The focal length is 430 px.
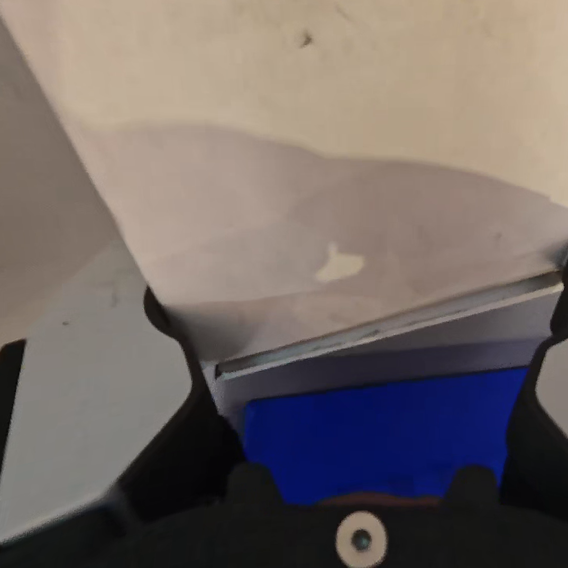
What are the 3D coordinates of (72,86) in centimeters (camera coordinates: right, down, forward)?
(-2.9, -2.9, 6.5)

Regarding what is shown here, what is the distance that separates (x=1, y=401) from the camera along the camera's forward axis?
81 millimetres

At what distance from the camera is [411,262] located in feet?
0.318

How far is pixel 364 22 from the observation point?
60 mm

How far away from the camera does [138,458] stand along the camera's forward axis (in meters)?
0.069

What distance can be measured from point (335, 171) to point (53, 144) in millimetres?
86

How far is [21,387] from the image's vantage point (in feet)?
0.272

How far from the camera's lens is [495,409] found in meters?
0.217

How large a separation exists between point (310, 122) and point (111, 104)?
30mm

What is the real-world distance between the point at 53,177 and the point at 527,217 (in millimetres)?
127

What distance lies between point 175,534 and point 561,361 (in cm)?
6.5

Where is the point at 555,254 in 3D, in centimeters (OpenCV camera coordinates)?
(7.2, -0.8, 10.1)

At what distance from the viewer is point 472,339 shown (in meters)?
0.219

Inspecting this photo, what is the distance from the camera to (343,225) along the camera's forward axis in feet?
0.283

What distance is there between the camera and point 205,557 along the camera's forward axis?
0.175 feet

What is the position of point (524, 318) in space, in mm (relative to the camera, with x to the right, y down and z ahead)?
(131, 18, 212)

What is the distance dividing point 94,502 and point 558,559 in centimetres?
5.8
